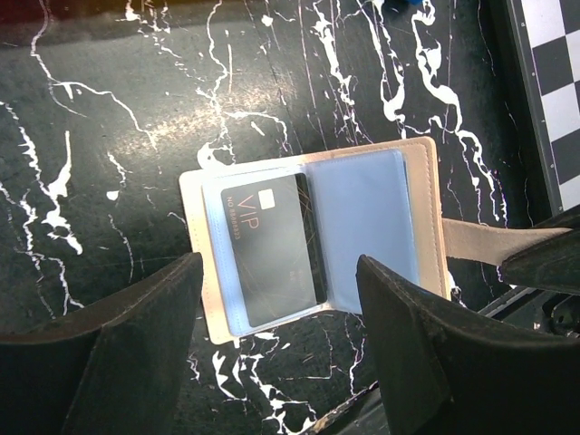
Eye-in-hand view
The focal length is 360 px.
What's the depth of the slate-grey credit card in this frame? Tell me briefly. 8.7 inches from the camera.
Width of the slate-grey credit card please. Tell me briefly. Approximately 2.1 inches.
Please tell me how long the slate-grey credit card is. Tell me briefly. About 3.4 inches.
